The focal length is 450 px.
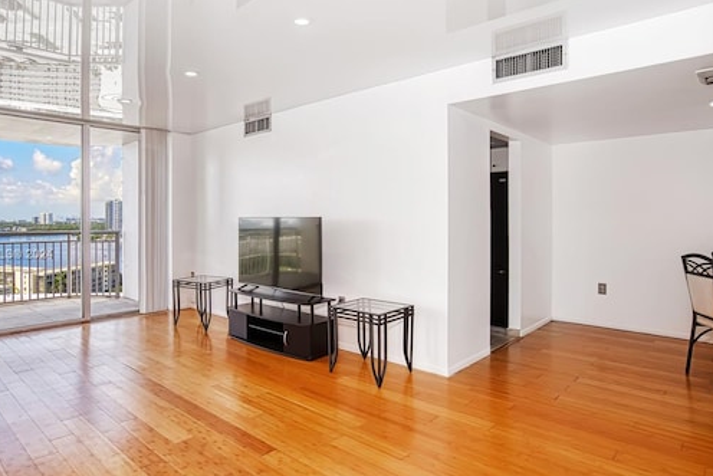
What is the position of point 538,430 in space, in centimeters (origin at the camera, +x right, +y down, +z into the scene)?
(111, 118, 278)

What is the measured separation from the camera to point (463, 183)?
3941 mm

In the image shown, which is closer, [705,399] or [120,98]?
[705,399]

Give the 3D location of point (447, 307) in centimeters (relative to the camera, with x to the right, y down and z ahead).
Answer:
(74, 57, 375)

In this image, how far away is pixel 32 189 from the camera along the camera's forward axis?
209 inches

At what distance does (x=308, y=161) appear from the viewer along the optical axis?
474 centimetres

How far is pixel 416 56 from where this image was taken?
343 centimetres

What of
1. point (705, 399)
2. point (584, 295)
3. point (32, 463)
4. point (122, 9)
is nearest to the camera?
point (32, 463)

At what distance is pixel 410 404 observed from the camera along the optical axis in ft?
10.2

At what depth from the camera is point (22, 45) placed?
10.0ft

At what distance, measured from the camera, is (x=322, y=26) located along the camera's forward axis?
2910 mm

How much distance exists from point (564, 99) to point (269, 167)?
306 centimetres

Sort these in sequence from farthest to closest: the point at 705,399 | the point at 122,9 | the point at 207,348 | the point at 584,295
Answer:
the point at 584,295 > the point at 207,348 > the point at 705,399 > the point at 122,9

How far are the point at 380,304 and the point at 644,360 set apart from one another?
8.15ft

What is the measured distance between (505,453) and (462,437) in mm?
260

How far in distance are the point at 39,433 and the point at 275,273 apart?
2.34 metres

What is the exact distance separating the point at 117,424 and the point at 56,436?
321 millimetres

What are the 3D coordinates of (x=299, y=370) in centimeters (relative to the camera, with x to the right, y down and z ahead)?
(-50, 114, 382)

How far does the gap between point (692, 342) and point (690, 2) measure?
8.67 ft

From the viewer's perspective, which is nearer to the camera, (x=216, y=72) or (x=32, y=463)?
(x=32, y=463)

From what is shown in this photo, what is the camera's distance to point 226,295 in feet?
18.8

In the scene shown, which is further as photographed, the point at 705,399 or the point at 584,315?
the point at 584,315

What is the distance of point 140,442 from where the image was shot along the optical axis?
2461mm
